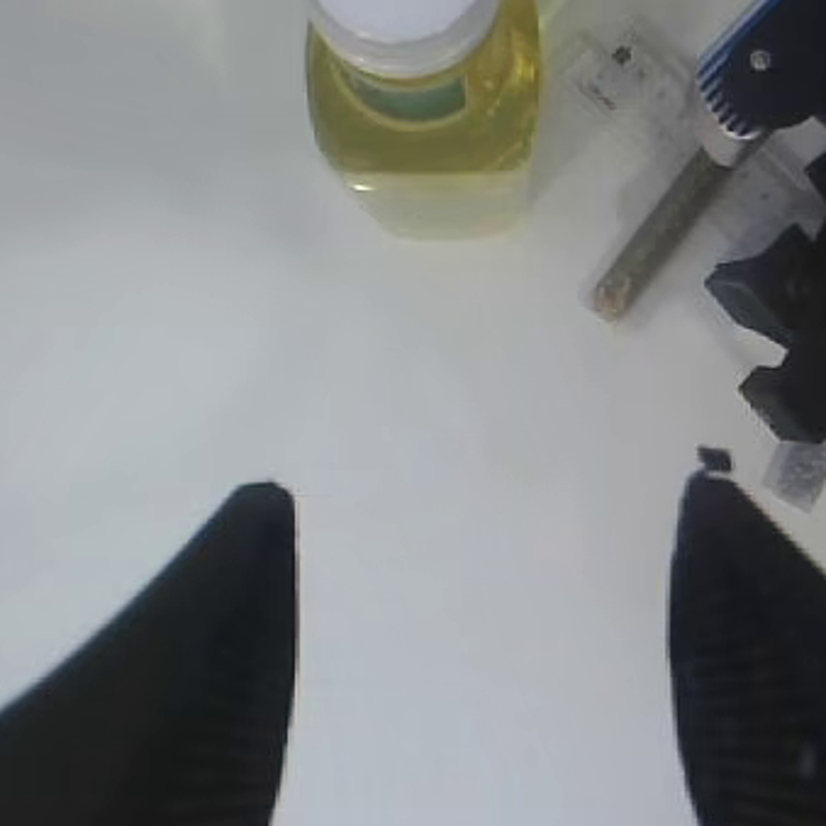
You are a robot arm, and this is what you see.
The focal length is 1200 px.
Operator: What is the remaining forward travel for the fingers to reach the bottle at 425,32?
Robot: 13.1 cm.
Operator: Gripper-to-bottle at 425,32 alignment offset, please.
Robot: Left by 1.0 cm, up by 2.8 cm.
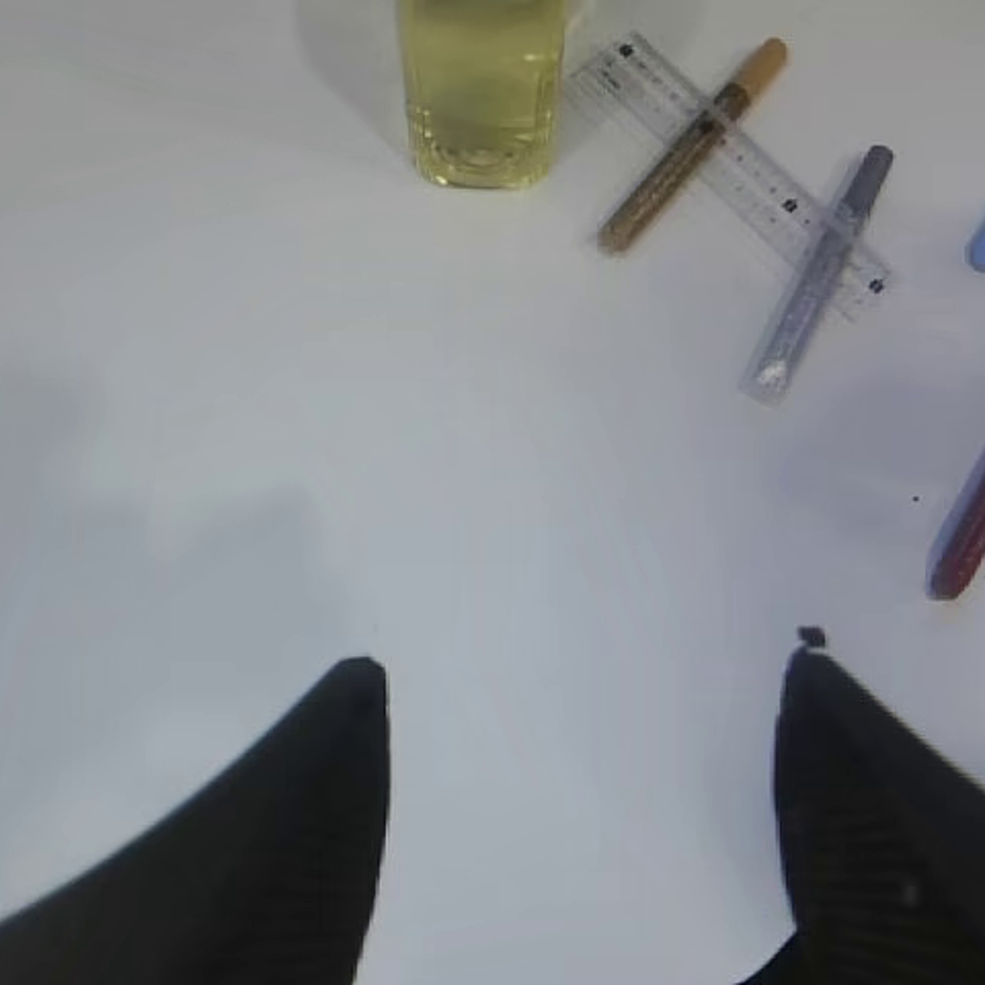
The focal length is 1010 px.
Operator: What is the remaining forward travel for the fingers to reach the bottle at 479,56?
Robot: 28.0 cm.
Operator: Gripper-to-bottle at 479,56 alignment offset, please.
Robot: Left by 3.4 cm, up by 7.7 cm.
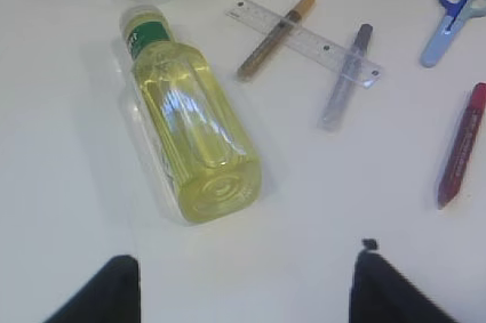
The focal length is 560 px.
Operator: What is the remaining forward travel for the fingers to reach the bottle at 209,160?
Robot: 23.9 cm.
